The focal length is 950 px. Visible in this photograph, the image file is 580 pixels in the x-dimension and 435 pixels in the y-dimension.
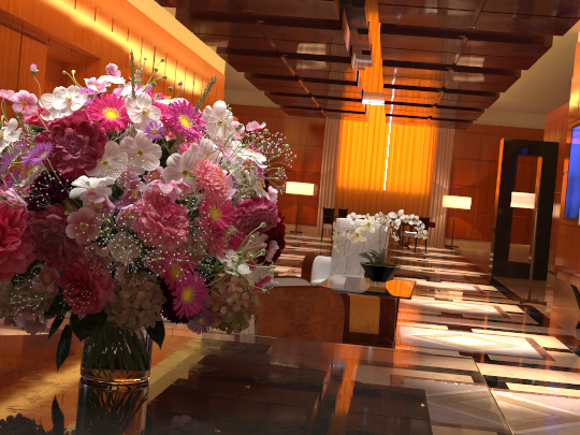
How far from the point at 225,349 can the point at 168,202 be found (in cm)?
80

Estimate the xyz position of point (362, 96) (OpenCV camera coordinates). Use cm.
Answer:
(158, -265, 2069)

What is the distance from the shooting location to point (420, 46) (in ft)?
41.8

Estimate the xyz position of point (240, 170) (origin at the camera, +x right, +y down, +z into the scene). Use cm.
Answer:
(-12, -11, 220)

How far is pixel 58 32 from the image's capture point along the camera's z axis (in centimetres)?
1115

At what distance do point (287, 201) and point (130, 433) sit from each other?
2753 centimetres

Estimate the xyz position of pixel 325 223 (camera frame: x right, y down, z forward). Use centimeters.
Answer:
(92, 16, 2414)

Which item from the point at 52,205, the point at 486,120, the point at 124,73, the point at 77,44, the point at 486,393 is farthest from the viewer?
the point at 486,120

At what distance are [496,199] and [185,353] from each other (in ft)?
50.8

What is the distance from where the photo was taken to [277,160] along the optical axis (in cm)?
2909

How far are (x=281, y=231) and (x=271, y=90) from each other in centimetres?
1829

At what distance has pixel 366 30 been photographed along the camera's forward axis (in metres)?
16.8

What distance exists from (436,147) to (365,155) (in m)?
2.14

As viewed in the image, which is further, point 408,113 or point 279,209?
point 279,209

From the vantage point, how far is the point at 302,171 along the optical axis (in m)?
29.0

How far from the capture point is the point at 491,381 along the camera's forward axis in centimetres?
646

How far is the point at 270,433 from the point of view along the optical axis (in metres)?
1.63

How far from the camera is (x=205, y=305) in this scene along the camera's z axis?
71.9 inches

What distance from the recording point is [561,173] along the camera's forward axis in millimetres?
19278

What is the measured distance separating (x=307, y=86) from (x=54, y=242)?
17101mm

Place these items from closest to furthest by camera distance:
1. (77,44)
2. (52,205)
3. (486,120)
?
1. (52,205)
2. (77,44)
3. (486,120)

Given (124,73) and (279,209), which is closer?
(124,73)
